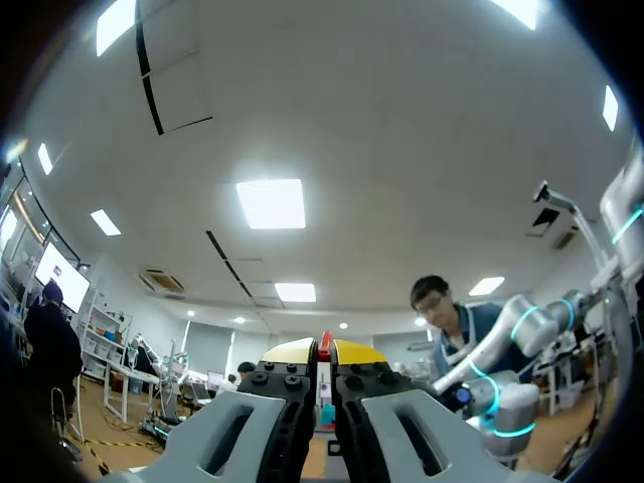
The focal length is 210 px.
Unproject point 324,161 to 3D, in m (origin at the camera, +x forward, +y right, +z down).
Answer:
(1.577, -0.018, -0.686)

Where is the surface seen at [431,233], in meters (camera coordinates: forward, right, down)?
(2.239, 1.197, -0.171)

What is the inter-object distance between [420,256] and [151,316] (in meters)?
5.901

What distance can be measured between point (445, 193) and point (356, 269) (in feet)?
4.940

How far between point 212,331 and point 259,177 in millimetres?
5016

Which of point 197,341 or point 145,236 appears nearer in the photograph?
point 145,236

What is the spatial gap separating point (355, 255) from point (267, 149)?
5.226 feet

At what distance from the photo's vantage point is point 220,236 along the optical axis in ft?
7.509

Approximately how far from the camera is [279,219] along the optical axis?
205.9 centimetres

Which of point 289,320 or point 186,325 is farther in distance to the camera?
point 186,325

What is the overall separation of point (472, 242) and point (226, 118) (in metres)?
2.983

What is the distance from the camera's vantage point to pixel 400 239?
7.637ft

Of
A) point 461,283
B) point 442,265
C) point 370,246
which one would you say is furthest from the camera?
point 461,283

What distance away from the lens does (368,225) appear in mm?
2164

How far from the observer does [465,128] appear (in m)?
1.202

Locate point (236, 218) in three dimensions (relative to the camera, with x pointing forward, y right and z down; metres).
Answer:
(2.073, -0.935, -0.312)

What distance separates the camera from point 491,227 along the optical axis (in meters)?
2.091

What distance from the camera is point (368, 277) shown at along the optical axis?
297.2 centimetres

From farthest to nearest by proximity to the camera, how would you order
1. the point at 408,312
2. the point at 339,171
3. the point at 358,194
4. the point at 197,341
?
1. the point at 197,341
2. the point at 408,312
3. the point at 358,194
4. the point at 339,171

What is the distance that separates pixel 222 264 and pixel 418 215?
2554 millimetres

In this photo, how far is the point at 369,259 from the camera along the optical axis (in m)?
2.631

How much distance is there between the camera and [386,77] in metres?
1.004

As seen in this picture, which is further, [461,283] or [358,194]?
[461,283]
